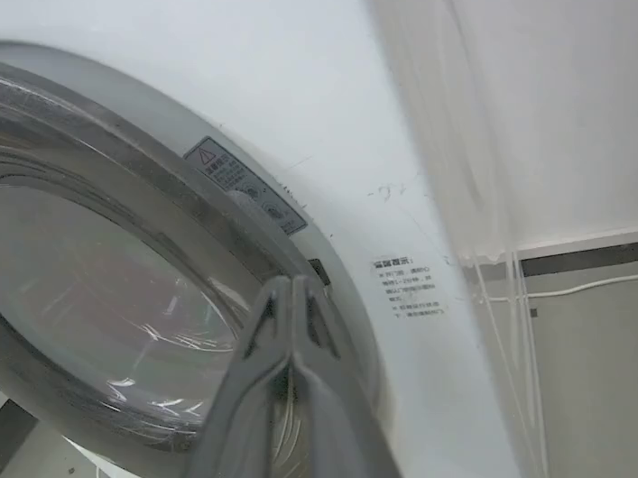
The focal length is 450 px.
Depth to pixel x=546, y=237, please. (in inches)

Roughly 31.9 inches.

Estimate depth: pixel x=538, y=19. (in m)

It's 0.621 meters away.

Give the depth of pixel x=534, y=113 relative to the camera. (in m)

Approximately 0.692 meters.

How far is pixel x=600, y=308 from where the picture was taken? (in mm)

I'd say 765 millimeters.

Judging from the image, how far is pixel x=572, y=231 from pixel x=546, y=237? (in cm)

approx 4.1 centimeters

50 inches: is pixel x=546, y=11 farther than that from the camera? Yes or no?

No.

